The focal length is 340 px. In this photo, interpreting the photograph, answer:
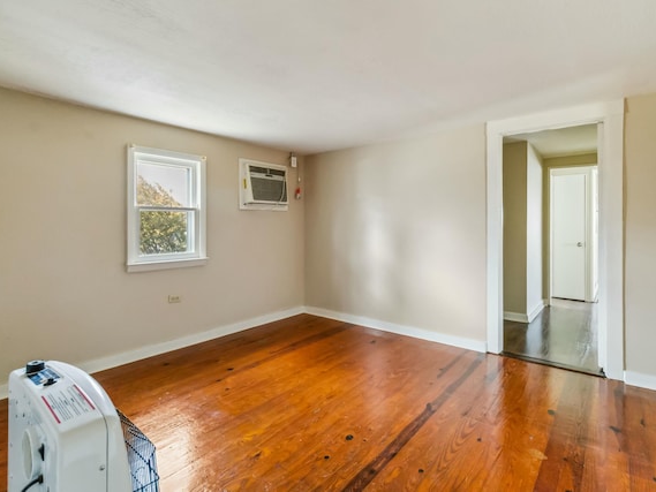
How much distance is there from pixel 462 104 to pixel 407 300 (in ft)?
7.07

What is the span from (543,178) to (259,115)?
4.74 meters

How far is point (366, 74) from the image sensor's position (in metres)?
2.30

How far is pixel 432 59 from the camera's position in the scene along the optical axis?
209 cm

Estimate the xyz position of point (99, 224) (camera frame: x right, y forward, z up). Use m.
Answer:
(-2.00, 2.98, 0.19)

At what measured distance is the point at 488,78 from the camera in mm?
2374

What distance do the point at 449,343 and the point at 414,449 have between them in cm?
192

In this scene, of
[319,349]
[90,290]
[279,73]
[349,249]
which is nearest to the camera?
[279,73]

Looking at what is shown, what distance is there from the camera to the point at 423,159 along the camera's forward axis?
12.5 ft

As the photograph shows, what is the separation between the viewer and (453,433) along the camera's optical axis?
2071 millimetres

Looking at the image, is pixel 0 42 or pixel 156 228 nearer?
pixel 0 42

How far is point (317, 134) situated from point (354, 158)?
799mm

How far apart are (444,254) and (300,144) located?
2166 mm

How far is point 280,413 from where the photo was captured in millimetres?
2322

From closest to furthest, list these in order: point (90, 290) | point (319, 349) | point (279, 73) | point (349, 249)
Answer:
point (279, 73) < point (90, 290) < point (319, 349) < point (349, 249)

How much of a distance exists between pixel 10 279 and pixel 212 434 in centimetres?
196

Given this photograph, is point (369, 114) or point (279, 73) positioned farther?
point (369, 114)

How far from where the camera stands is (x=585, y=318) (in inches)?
182

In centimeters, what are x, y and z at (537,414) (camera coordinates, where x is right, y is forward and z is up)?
(140, 228, -112)

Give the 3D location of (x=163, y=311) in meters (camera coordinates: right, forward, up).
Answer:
(-1.67, 3.44, -0.66)

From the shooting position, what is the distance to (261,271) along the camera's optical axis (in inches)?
173

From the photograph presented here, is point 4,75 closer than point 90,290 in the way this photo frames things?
Yes

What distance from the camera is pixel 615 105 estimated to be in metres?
2.75
